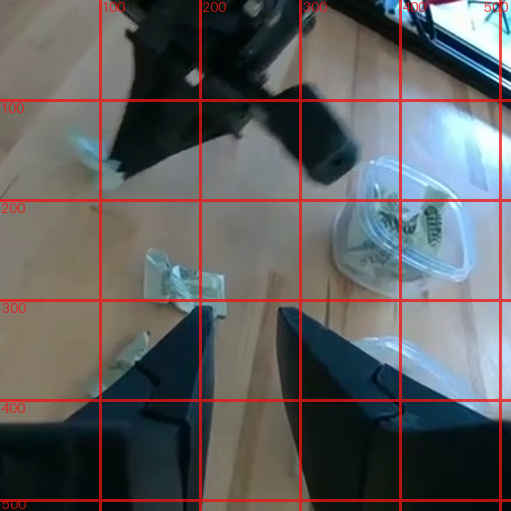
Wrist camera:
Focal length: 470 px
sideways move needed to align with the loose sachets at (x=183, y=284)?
0.027 metres left.
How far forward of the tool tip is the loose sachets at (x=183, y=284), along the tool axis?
0.149 metres.
